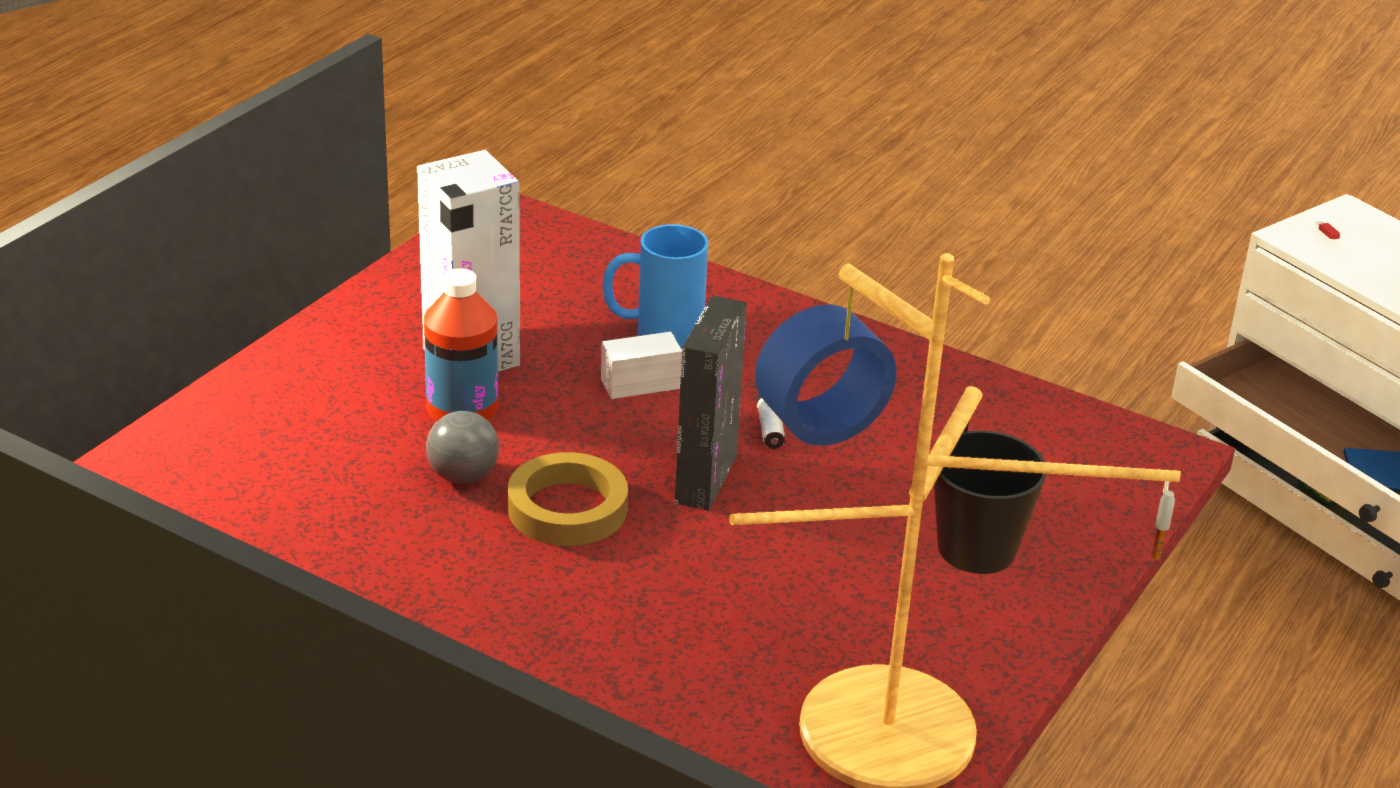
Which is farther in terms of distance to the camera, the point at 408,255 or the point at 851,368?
the point at 408,255

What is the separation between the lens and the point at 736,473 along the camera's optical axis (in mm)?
2026

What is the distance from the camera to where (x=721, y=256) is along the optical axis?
4122 mm

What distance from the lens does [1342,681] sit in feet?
10.49

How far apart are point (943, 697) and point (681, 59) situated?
10.549 feet

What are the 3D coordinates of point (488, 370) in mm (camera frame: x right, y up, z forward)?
(-199, 22, 2048)

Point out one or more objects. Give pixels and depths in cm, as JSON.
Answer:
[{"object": "cup", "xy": [985, 519], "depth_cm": 162.5}, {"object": "bottle", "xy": [461, 350], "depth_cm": 202.0}]

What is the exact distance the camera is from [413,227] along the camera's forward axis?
416.0 centimetres

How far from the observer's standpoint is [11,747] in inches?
69.48

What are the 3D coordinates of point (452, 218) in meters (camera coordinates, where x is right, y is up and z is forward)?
(-0.230, 0.163, 2.021)

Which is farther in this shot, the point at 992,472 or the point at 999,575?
the point at 999,575

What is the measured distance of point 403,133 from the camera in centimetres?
447.1

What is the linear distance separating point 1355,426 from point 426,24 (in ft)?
7.83

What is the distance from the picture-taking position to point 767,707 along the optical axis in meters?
1.76

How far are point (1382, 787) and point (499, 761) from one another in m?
1.95

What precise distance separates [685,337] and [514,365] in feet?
0.57

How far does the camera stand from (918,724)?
1.74 m

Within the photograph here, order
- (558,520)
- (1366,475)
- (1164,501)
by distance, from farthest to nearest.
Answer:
(1366,475) → (558,520) → (1164,501)
